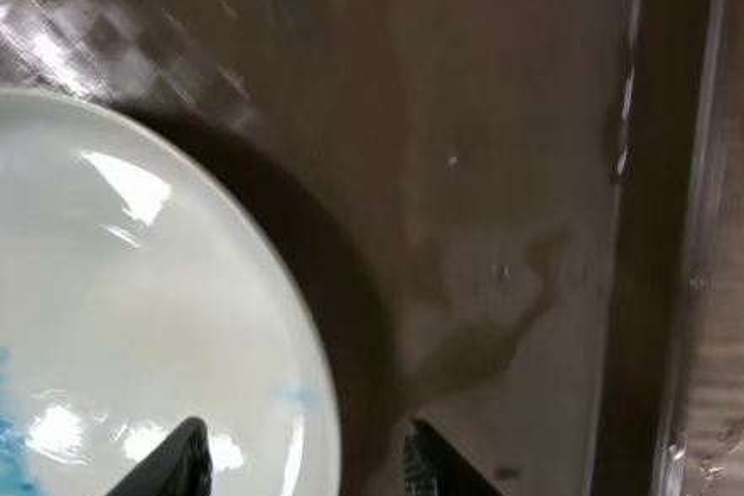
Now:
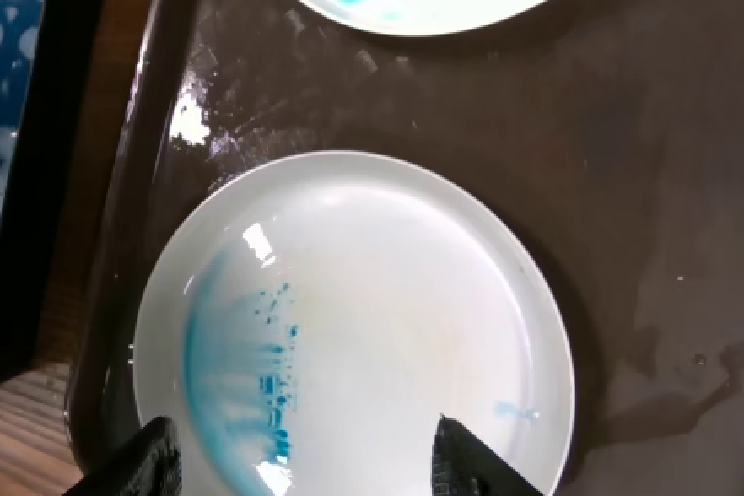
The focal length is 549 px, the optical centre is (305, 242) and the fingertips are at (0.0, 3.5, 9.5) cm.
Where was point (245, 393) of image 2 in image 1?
out of view
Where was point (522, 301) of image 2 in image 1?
[250, 254]
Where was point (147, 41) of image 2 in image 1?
out of view
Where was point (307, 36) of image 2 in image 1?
out of view
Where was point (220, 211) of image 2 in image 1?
out of view
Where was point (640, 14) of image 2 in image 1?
out of view
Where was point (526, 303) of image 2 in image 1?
[256, 256]
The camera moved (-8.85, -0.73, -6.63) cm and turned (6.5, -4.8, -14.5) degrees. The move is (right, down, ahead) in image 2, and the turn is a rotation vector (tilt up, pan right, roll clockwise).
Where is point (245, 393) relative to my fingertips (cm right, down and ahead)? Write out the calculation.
Match in image 1: out of view, so can't triangulate
Depth ≈ 25.6 cm
Right of the camera = (x - centre x) × depth / focal length = (245 - 305) × 25.6 / 549 = -2.8 cm
Down from the camera = (y - centre y) × depth / focal length = (393 - 242) × 25.6 / 549 = 7.0 cm
From the fingertips = (right, down, depth) - fingertips = (-2.8, 7.0, 25.6) - (0.0, 3.5, 9.5) = (-2.8, 3.5, 16.1) cm
If I closed now, would that point be between the fingertips? no
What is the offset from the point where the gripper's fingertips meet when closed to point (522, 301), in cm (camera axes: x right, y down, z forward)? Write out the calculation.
Match in image 1: (250, 254)
Lens distortion: small
Without the rotation = (250, 254) rotated by (-6.5, 4.8, 14.5) degrees = (286, 307)
Shift in x = 286 - 522 = -236 px
Pixels from centre = 286 - 305 = -19 px
Depth = (focal length × move right - pixels from centre × move ahead) / shift = (549 × (-8.85) - (-19) × (-6.63)) / (-236) = (-4858.65 - 125.97) / (-236) = -4984.62 / (-236) = 21.1 cm
Right of the camera = (x - centre x) × depth / focal length = (522 - 305) × 21.1 / 549 = 8.3 cm
Down from the camera = (y - centre y) × depth / focal length = (301 - 242) × 21.1 / 549 = 2.3 cm
From the fingertips = (right, down, depth) - fingertips = (8.3, 2.3, 21.1) - (0.0, 3.5, 9.5) = (8.3, -1.2, 11.6) cm
If I closed now, would that point be between the fingertips? no
